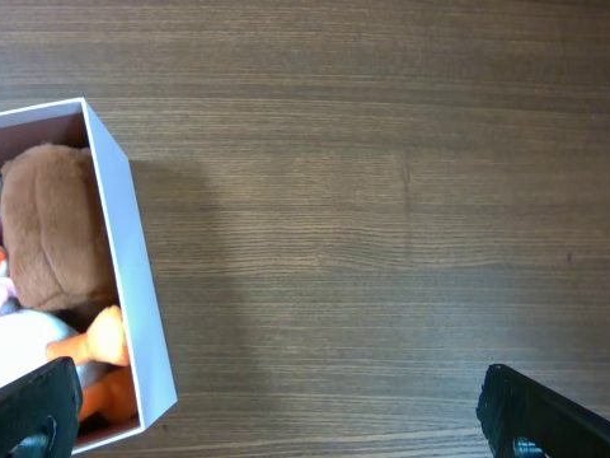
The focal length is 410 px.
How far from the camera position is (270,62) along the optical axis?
36.0 cm

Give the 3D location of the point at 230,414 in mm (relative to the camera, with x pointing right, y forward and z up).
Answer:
(-53, 289, -131)

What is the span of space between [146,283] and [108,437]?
105mm

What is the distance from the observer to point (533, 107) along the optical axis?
1.248 ft

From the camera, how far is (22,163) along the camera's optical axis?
0.232 meters

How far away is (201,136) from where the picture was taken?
336mm

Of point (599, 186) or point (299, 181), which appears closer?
point (299, 181)

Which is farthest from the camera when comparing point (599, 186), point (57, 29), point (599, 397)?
point (599, 186)

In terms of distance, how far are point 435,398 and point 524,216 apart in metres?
0.167

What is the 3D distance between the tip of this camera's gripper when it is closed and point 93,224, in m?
0.191

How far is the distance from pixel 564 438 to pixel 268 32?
373 mm

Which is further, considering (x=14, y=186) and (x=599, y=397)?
(x=599, y=397)

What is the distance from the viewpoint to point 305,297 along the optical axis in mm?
315

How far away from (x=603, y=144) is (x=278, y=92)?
295 millimetres

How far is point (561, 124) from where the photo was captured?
37.9 centimetres

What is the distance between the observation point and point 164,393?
10.07 inches

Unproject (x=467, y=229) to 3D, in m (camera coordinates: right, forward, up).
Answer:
(0.132, 0.344, 0.000)

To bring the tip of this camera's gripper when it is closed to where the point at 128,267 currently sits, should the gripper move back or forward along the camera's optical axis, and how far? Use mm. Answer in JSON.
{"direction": "forward", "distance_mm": 148}

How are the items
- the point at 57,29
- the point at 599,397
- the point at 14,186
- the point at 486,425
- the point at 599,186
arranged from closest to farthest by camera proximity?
the point at 486,425
the point at 14,186
the point at 599,397
the point at 57,29
the point at 599,186

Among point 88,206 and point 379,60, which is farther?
point 379,60

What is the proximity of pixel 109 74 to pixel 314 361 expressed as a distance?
28.9 cm

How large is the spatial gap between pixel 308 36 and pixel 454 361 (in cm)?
30.1

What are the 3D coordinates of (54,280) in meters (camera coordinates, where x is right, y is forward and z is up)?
(-0.144, 0.229, -0.030)

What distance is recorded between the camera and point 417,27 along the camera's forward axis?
38.7cm

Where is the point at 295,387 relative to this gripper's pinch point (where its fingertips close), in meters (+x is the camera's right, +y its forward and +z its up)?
(-0.003, 0.203, -0.080)

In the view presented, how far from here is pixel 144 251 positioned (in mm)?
302

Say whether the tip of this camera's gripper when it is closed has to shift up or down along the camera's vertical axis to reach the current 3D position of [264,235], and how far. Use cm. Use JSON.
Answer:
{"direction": "up", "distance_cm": 2.9}
